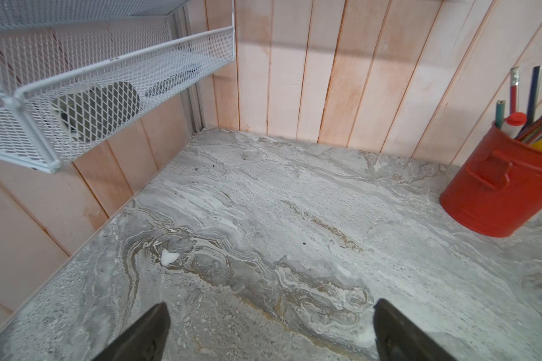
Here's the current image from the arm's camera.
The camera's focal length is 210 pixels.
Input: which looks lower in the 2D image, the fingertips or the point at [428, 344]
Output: the point at [428, 344]
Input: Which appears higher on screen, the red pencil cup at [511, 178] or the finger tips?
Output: the red pencil cup at [511, 178]
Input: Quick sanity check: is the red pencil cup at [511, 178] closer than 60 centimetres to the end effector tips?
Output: yes
